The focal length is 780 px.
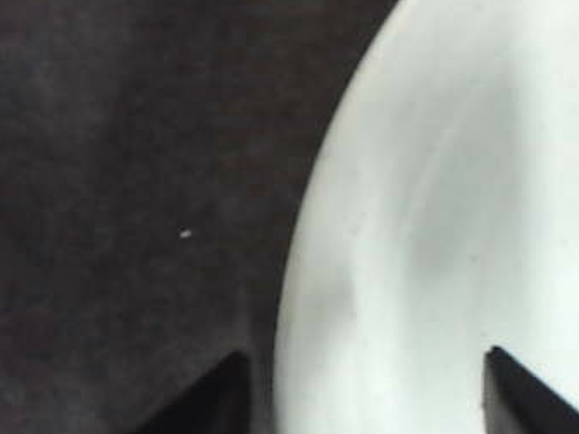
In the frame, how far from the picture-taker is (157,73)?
14.0 cm

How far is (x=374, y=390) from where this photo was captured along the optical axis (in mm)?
145

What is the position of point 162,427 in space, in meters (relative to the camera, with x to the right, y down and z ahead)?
(-0.015, 0.026, 0.099)

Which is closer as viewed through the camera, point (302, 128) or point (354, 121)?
point (354, 121)

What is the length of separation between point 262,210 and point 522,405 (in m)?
0.063

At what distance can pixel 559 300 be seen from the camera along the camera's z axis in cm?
15.5

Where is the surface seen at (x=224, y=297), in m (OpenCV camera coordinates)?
(-0.012, 0.015, 0.146)

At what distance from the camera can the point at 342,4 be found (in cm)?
14.4

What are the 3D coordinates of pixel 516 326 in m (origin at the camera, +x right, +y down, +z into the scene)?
(0.045, 0.022, 0.153)

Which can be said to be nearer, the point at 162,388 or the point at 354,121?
the point at 354,121

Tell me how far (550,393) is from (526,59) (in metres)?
0.069

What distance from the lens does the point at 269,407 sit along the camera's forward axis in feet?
0.491

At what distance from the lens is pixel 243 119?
0.143 meters

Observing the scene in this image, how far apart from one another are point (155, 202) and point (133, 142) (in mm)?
11

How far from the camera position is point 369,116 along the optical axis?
12.7cm

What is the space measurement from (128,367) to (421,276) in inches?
2.17

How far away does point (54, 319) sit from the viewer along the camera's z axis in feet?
0.462

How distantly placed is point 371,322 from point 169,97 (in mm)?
54

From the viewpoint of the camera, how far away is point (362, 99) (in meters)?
0.124
